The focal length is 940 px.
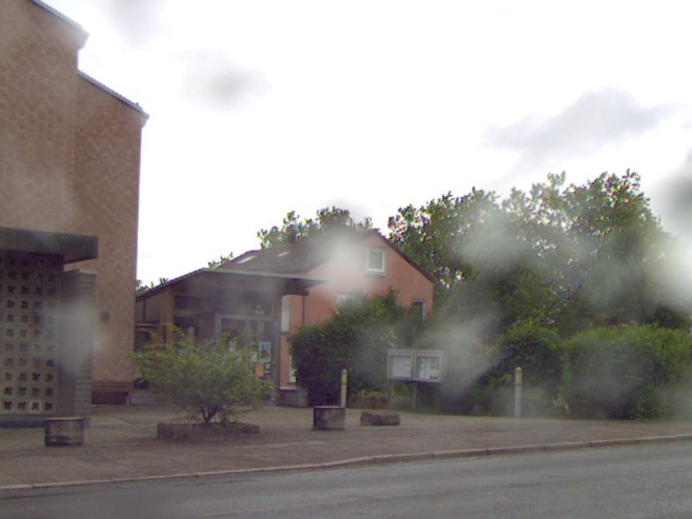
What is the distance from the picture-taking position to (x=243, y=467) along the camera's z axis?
39.1ft

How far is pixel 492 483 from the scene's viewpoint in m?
10.0

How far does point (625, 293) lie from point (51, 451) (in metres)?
38.7

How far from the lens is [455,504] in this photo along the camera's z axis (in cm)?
874

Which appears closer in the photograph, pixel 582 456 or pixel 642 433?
pixel 582 456

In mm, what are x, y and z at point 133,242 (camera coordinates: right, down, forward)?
(-6564, -500, 28534)

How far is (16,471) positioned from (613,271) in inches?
1608

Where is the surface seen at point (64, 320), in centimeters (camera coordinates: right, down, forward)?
(-613, 127, 1990)

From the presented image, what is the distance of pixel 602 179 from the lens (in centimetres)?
6898

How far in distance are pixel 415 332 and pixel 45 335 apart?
36.2ft

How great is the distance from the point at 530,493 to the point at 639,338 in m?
13.7

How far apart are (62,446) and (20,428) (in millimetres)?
3812

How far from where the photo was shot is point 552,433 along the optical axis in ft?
53.8

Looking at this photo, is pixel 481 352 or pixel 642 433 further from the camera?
pixel 481 352

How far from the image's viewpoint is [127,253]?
1109 inches

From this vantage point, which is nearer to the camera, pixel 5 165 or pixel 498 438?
pixel 498 438

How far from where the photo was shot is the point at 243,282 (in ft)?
92.6

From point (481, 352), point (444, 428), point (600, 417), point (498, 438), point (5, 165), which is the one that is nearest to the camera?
point (498, 438)

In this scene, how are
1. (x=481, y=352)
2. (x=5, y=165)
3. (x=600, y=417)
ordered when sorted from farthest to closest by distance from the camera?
(x=481, y=352) → (x=5, y=165) → (x=600, y=417)

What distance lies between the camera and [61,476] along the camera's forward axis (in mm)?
10953

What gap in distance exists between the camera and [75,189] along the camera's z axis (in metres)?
27.4

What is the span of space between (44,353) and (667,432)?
12965 mm

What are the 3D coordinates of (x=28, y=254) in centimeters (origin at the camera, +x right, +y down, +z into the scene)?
(-698, -10, 2015)
